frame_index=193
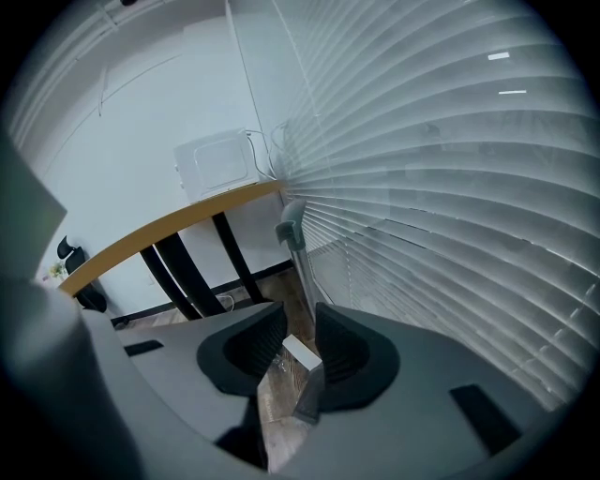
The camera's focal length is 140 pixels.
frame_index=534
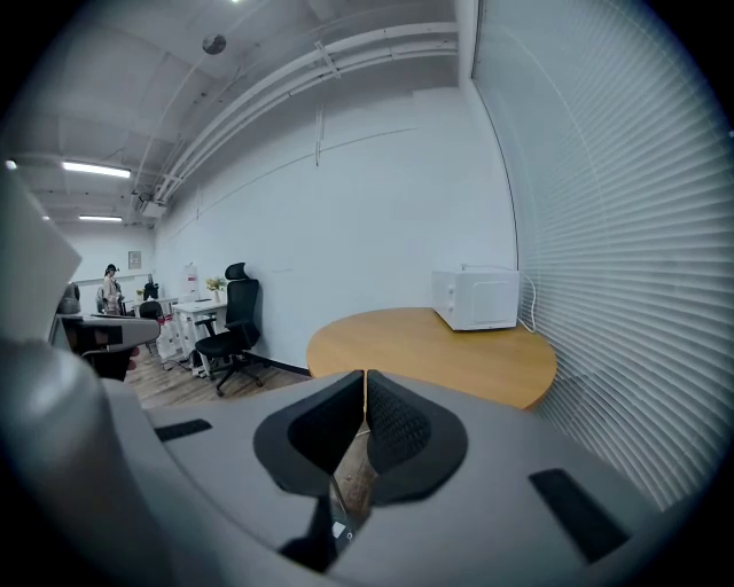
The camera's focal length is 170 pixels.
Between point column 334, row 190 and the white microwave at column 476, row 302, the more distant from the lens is point column 334, row 190.
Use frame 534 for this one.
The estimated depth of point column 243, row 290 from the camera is 152cm.
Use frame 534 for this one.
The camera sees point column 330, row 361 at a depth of 49cm.
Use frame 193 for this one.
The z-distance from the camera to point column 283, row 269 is 123cm.
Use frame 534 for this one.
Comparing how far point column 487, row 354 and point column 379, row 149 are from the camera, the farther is point column 379, row 149.
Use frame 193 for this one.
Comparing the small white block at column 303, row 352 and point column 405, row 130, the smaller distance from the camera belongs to point column 405, row 130.
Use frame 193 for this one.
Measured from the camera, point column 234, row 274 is 108cm away.
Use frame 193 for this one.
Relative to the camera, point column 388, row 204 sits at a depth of 17cm.
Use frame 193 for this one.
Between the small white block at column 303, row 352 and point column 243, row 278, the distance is 53cm.
